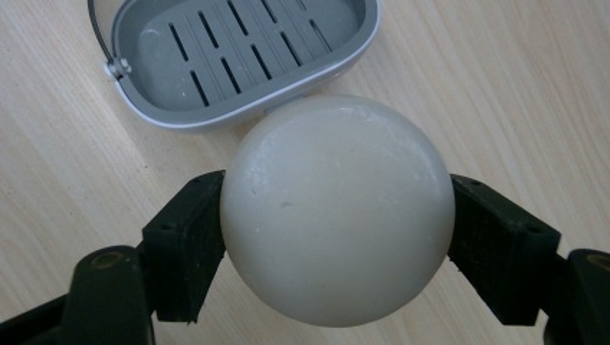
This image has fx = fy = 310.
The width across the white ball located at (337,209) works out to 6.1 centimetres.
